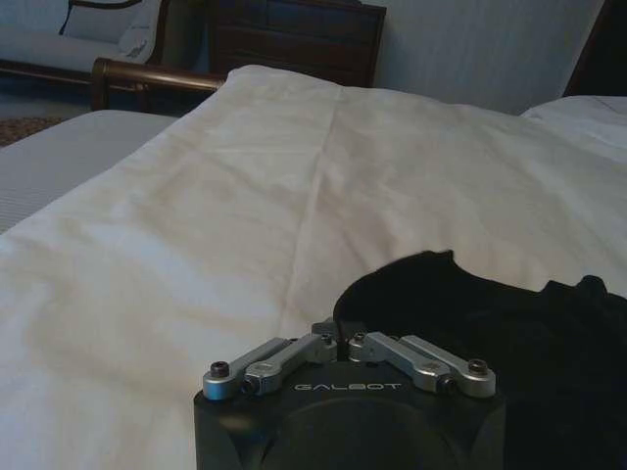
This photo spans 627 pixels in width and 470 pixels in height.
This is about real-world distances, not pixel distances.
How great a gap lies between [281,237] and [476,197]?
1.086ft

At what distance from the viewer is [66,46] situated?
8.298ft

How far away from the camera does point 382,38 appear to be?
295.1 centimetres

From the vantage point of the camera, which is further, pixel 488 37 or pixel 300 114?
pixel 488 37

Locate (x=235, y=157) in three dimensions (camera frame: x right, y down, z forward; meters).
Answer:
(-0.123, -0.127, 0.591)

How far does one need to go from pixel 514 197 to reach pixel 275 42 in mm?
2414

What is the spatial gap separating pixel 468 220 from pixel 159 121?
43.24 inches

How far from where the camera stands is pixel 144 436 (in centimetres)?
20.6

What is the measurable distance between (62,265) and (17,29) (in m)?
3.577

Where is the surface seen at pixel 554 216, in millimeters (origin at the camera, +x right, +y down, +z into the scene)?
(335, -32, 539)

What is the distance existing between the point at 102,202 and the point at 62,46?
2831mm

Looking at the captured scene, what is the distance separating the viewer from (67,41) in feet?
8.595

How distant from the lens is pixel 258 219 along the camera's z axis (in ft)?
1.336

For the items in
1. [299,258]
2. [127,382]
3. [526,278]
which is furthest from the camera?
[526,278]

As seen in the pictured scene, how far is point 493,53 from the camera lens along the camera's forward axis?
9.687 feet

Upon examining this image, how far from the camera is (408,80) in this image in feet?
10.157

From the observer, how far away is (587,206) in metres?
0.580

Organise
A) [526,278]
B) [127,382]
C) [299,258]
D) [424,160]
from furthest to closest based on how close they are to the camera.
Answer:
[424,160], [526,278], [299,258], [127,382]

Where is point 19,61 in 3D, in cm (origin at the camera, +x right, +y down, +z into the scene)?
(-194.9, -117.4, 251.2)

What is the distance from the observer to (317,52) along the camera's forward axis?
8.461 feet

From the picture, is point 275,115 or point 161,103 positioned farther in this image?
point 161,103

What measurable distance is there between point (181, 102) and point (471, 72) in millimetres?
2307

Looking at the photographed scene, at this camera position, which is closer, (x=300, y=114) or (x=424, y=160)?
(x=424, y=160)
